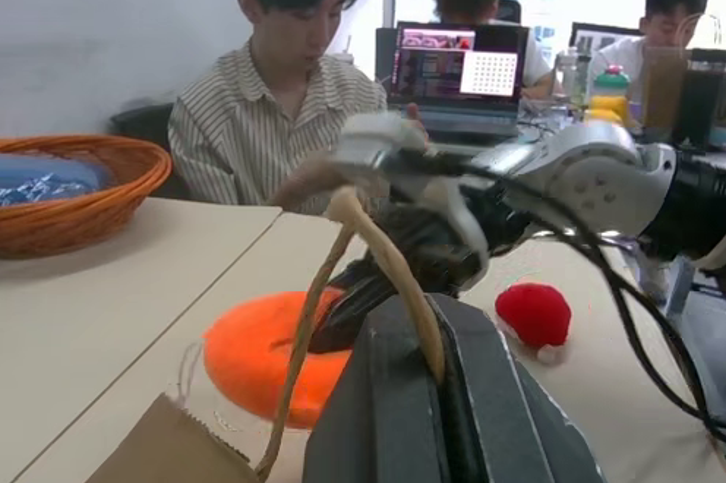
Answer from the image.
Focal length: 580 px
### Which horizontal direction in the frame leads the striped shirt at x=234, y=142 to the small red plush toy?
Right.

### Is the small red plush toy too wide to fit between gripper fingers that open to 0.13 m?
No.

### versus the striped shirt at x=234, y=142, is the small red plush toy farther or closer in camera depth?
Closer.

### Ignoring left and right, is the small red plush toy up or down from the striped shirt at x=234, y=142 in the picture?
Down.

